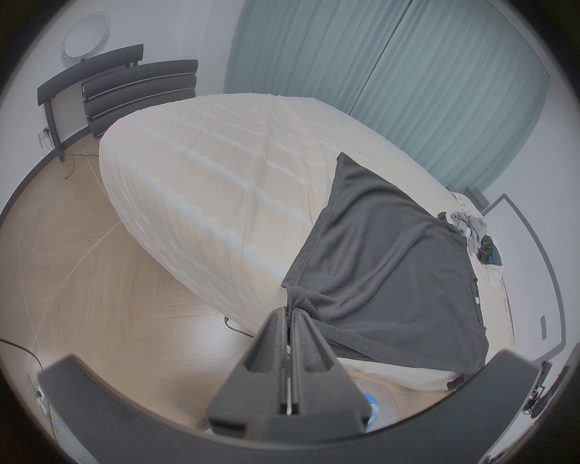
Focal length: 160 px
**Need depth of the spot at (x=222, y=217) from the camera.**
17.3 cm

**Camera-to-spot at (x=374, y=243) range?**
21.5 cm

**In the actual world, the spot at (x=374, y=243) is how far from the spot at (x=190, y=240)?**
25.1 cm

